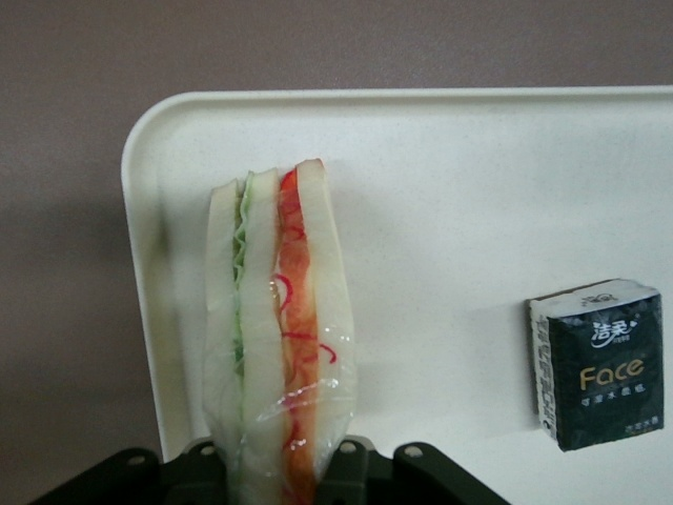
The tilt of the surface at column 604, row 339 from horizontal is 3 deg.
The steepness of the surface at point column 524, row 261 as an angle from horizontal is 1 deg.
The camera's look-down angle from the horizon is 78 deg.
